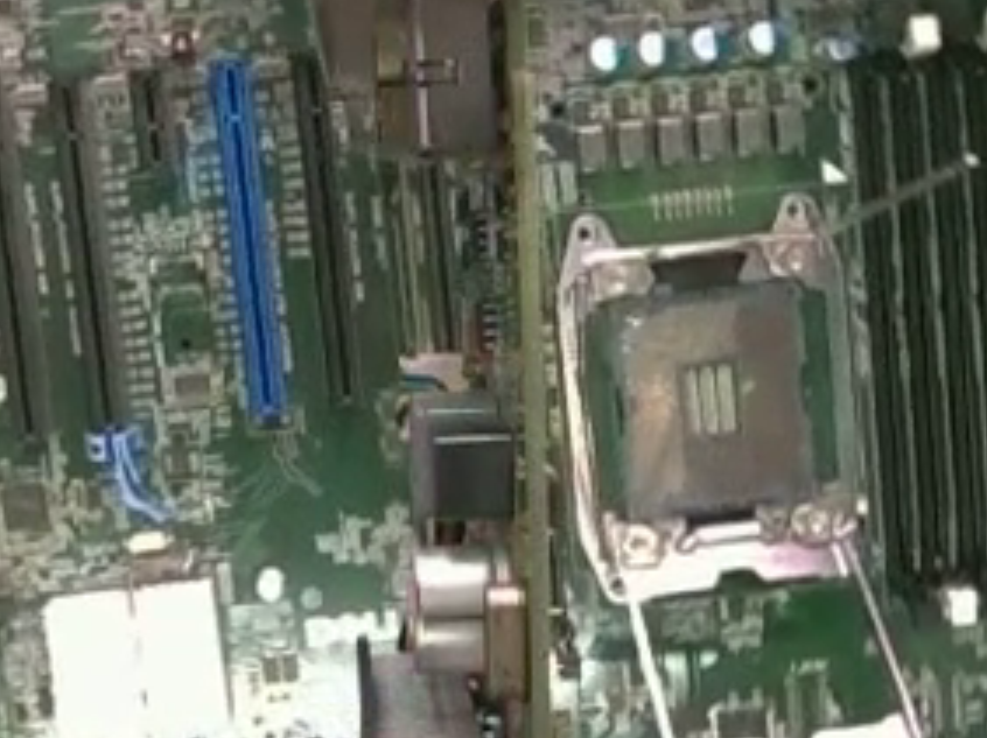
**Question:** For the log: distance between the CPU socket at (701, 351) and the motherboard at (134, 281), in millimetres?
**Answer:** 149 mm

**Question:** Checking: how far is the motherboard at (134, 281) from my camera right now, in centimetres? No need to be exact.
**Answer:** 36 cm

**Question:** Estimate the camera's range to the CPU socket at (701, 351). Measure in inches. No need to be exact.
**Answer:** 14 in

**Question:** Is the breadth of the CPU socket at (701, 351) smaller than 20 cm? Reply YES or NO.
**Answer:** YES

